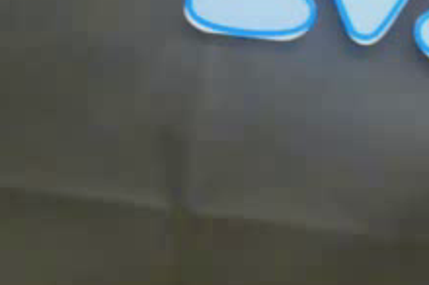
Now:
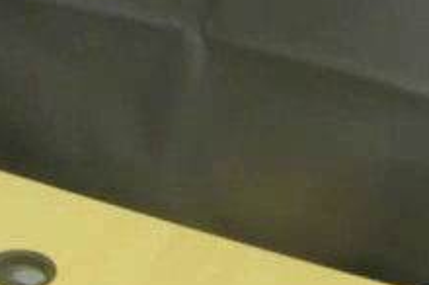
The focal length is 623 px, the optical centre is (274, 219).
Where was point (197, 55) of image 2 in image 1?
out of view
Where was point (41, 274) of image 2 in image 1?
out of view
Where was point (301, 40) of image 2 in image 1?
out of view
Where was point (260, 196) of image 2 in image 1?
out of view
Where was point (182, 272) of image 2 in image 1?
out of view
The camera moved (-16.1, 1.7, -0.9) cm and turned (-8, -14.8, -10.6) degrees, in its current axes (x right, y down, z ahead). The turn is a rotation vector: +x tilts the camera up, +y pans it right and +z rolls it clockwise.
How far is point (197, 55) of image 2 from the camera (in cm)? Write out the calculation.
In image 1: out of view, so can't triangulate
Depth ≈ 66.8 cm
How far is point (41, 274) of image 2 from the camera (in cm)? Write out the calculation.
In image 1: out of view, so can't triangulate
Depth ≈ 51.6 cm
